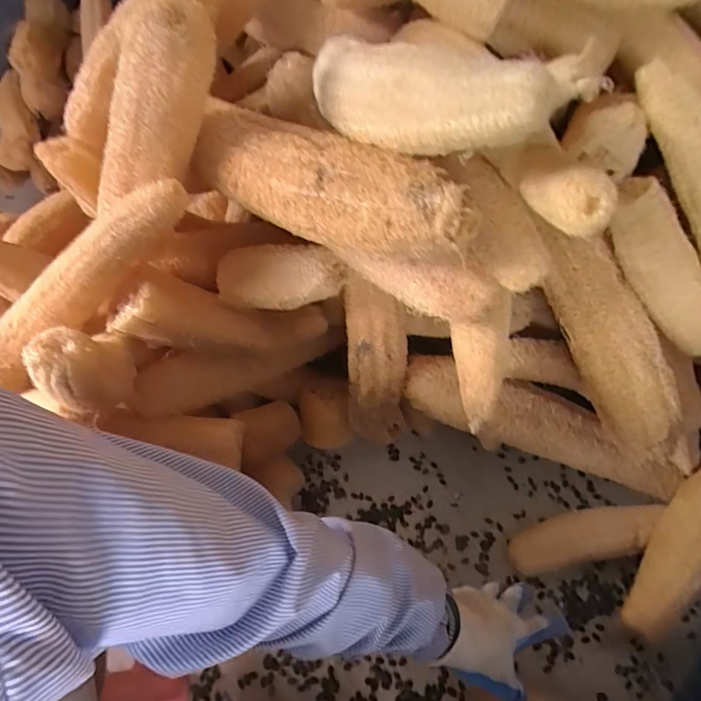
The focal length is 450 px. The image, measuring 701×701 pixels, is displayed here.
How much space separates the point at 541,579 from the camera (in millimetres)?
648

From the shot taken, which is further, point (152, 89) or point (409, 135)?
point (152, 89)

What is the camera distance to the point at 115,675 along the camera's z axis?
0.498 meters

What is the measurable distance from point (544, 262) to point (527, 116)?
16.2 cm

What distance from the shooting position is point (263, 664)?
0.602m

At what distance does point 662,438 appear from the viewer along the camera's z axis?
0.503 m

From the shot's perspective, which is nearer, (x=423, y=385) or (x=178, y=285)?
(x=178, y=285)

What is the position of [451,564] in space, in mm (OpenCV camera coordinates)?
(149, 316, 666)

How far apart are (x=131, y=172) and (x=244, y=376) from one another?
275 millimetres

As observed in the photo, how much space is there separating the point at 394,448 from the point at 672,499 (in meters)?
0.398

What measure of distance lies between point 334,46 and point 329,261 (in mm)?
204

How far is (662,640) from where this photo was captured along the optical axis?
614 millimetres

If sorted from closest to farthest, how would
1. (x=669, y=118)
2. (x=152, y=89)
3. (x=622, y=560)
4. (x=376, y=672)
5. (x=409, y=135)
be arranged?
(x=409, y=135), (x=152, y=89), (x=669, y=118), (x=376, y=672), (x=622, y=560)

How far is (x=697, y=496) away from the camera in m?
0.608

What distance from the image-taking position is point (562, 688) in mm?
591

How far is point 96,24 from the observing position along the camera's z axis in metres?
0.752

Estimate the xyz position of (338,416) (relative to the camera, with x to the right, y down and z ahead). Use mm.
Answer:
(-17, 95, 644)

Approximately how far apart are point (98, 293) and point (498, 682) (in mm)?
550

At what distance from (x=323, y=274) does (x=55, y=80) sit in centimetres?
70.0

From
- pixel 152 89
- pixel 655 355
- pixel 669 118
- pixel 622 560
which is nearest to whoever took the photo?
pixel 152 89

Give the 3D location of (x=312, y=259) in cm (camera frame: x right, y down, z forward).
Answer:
(-4.2, -10.1, 49.9)

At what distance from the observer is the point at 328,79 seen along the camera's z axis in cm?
41.7

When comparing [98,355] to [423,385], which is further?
[423,385]
